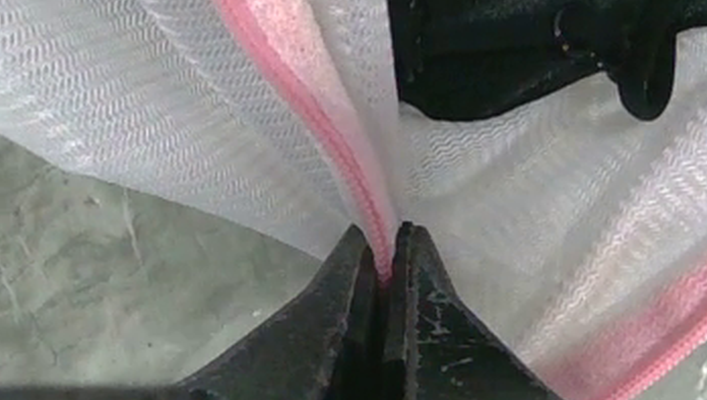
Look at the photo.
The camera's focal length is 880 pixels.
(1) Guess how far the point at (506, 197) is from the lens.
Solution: 143 millimetres from the camera.
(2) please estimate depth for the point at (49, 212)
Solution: It's 164 millimetres away.
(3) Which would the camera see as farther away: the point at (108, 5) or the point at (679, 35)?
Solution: That's the point at (679, 35).
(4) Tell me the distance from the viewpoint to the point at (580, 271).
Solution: That's 141 millimetres.
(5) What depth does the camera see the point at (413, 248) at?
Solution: It's 125 millimetres away.
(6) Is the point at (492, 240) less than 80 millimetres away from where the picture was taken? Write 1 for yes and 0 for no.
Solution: 0
